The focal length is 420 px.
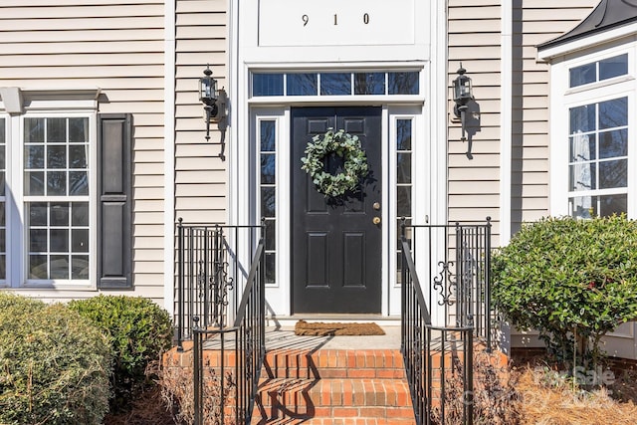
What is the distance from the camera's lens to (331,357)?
3020 millimetres

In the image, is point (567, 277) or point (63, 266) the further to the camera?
point (63, 266)

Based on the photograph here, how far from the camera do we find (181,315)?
313 centimetres

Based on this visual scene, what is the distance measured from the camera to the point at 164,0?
3.97 m

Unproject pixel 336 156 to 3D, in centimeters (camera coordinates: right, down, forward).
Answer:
(17, -52, 394)

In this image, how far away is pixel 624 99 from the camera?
3.57 meters

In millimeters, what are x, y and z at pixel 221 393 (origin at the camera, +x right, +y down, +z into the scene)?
(-566, 1057, 2451)

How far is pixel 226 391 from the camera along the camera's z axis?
2.89m

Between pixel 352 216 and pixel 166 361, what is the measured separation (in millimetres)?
1980

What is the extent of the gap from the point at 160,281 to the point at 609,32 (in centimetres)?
454

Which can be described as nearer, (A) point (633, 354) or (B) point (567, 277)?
(B) point (567, 277)

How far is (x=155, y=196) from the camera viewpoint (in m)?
4.00

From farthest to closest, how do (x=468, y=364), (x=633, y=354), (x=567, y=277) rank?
(x=633, y=354)
(x=567, y=277)
(x=468, y=364)

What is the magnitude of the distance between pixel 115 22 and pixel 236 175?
1884 millimetres

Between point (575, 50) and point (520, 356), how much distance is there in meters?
2.80

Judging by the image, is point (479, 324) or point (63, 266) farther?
point (63, 266)

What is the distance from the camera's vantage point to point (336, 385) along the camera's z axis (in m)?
2.89

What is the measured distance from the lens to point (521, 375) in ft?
11.4

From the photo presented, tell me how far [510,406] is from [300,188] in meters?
2.41

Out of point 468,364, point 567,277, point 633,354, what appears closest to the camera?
point 468,364

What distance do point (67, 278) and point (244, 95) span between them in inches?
97.6

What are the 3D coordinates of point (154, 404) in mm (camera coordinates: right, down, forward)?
(-1244, 1460, 3191)

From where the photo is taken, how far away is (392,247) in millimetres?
3934
